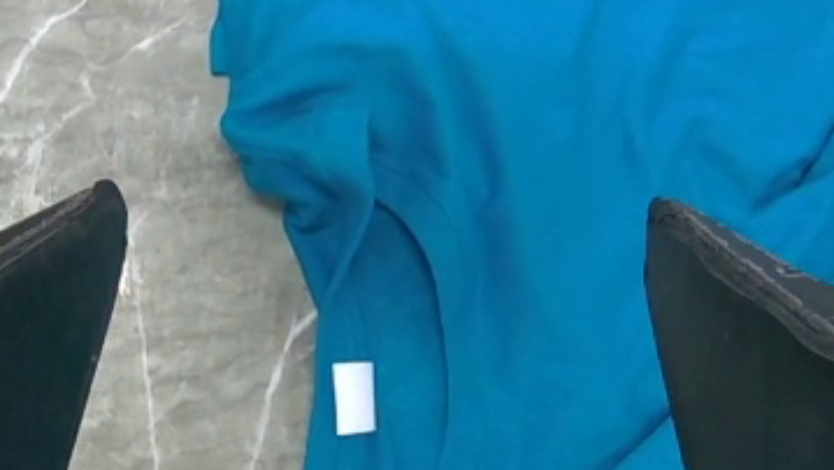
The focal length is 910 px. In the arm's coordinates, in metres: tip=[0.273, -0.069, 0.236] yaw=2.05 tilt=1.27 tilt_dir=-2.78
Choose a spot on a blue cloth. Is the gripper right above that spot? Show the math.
Blue cloth: pixel (809, 54)
Where the gripper would land: (209, 351)
Offset right in the picture ~ 0.300 m
Offset up in the picture ~ 0.165 m
Picture right, in the arm's axes = (cos(yaw), sin(yaw)) = (cos(2.05), sin(2.05)) = (-0.461, 0.887)
Picture up, in the arm's axes = (-sin(yaw), cos(yaw)) = (-0.887, -0.461)
Move = offset right * picture right + offset up * picture up = 0.300 * (-0.461, 0.887) + 0.165 * (-0.887, -0.461) = (-0.285, 0.190) m
New position = tip + move = (0.273, -0.069) + (-0.285, 0.190) = (-0.012, 0.121) m
Distance to move = sqrt((-0.285)**2 + 0.190**2) = 0.343 m
Lined up (within 0.02 m)? 0.343 >= 0.02, so no
